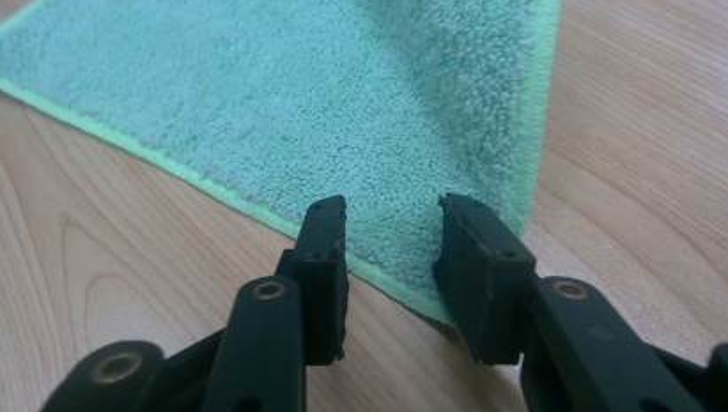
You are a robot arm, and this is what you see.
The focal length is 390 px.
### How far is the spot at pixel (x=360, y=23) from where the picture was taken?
0.16 metres

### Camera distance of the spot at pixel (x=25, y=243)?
0.14 metres

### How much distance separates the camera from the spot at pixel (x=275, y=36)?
0.16 metres

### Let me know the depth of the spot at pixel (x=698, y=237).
0.11 metres

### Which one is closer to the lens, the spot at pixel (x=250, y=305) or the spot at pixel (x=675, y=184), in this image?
The spot at pixel (x=250, y=305)

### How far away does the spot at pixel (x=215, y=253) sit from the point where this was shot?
0.12 metres

